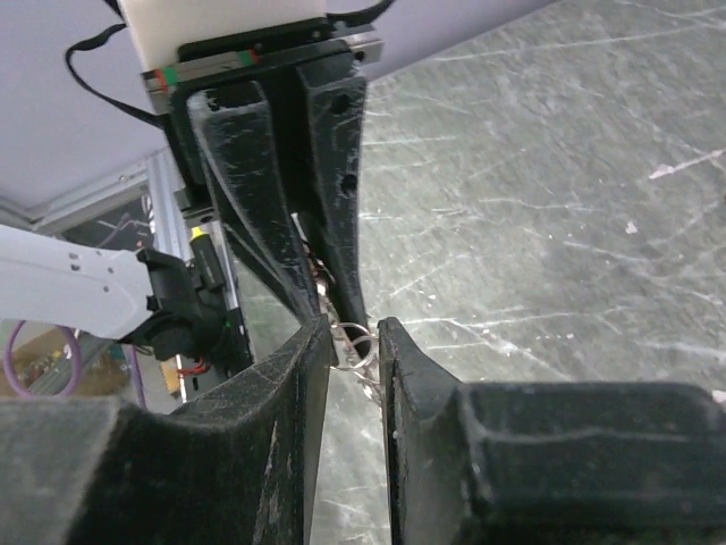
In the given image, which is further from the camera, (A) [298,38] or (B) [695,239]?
(B) [695,239]

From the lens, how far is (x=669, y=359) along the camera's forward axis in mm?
422

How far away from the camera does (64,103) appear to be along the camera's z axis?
0.54m

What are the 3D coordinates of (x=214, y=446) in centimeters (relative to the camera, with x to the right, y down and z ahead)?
(-1.7, 2.0, 4.9)

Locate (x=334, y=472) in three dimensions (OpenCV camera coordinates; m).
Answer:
(-0.038, 0.206, 0.450)

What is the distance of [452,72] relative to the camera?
0.59 m

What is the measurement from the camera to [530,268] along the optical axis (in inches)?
18.83

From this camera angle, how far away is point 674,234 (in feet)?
1.51

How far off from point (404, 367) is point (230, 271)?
0.49 metres

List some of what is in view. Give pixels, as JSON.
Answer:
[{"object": "small split ring", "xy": [359, 341]}]

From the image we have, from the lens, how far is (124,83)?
539 millimetres

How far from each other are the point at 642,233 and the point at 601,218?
43mm

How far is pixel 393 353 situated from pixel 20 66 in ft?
1.92

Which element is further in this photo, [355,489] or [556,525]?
[355,489]

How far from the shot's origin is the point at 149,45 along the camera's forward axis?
0.417 feet

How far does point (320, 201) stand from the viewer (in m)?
0.17

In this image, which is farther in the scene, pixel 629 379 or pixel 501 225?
pixel 501 225

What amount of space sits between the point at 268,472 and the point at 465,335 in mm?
416
